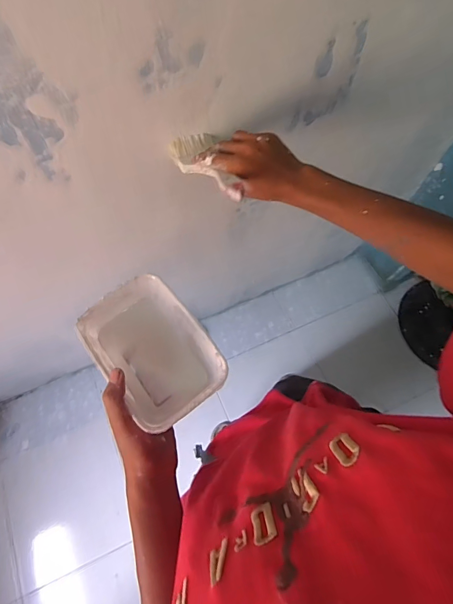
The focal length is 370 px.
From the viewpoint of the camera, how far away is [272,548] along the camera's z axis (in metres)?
0.270

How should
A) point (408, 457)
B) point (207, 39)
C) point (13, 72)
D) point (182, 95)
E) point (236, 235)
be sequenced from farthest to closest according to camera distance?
point (236, 235)
point (182, 95)
point (207, 39)
point (13, 72)
point (408, 457)

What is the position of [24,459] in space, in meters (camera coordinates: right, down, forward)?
(-0.697, 0.526, 1.300)

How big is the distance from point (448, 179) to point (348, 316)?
2.001 ft

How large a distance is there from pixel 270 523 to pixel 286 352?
1.269 meters

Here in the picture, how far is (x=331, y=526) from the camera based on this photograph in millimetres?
251

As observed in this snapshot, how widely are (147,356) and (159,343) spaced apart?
0.86 inches

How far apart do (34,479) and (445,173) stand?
5.325 feet

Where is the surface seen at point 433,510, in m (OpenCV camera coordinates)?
(0.102, 0.102, 0.213)

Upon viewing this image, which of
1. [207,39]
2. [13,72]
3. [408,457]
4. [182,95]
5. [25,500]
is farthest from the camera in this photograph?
[25,500]

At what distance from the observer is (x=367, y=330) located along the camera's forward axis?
150.5 cm

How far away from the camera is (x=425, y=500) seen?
22.0cm

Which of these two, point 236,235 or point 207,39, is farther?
point 236,235

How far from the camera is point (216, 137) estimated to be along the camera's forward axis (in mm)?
569

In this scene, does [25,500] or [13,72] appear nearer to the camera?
[13,72]

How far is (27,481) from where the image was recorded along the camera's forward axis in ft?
4.274

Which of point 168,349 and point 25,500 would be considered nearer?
point 168,349

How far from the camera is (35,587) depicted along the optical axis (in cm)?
126.0

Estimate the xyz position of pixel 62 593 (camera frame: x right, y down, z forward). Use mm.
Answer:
(-532, 916, 1287)

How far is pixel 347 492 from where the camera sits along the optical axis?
26.1 cm

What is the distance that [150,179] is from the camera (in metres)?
0.619

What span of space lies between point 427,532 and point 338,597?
0.054 meters

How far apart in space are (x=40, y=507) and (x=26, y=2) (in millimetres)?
1467
